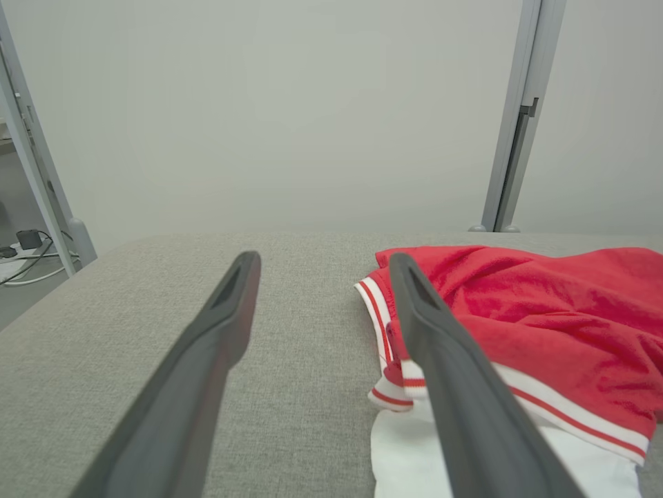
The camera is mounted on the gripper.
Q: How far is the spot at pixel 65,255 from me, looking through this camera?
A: About 998 mm.
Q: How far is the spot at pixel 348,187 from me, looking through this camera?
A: About 737 mm.
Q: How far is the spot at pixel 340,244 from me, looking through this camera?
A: About 431 mm.
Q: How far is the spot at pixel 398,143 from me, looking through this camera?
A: About 679 mm.
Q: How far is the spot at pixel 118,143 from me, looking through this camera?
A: About 748 mm.
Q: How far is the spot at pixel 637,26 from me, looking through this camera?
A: About 533 mm.
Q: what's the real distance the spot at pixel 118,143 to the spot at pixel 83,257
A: About 371 mm.
